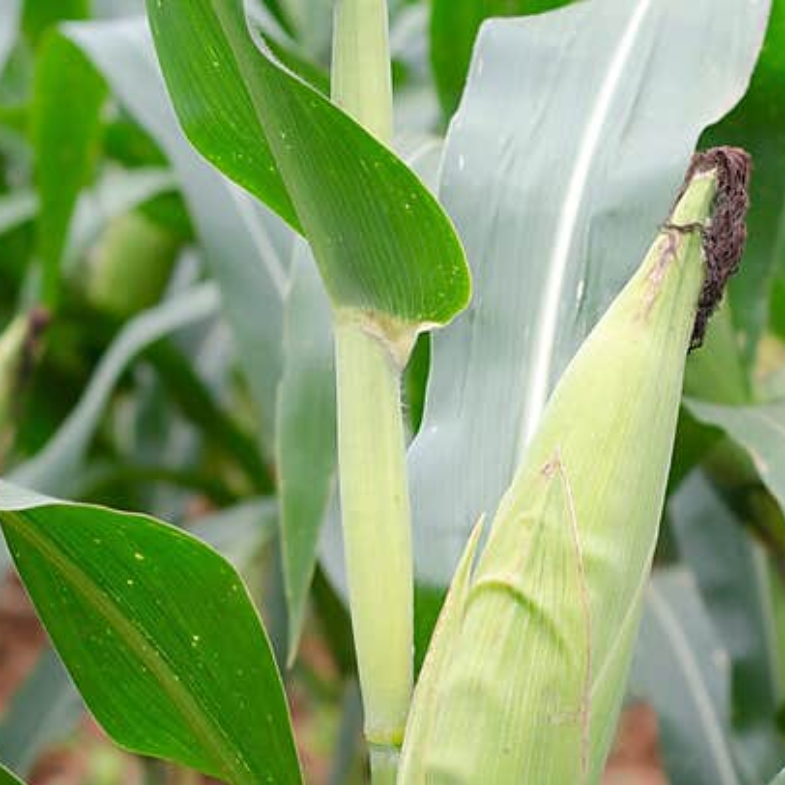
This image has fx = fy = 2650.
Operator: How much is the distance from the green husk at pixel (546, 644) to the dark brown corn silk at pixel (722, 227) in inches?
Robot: As the crow flies, the green husk at pixel (546, 644) to the dark brown corn silk at pixel (722, 227) is 5.2 inches.
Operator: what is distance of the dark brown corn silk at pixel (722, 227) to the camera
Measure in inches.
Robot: The z-distance from the camera to the dark brown corn silk at pixel (722, 227) is 29.9 inches.
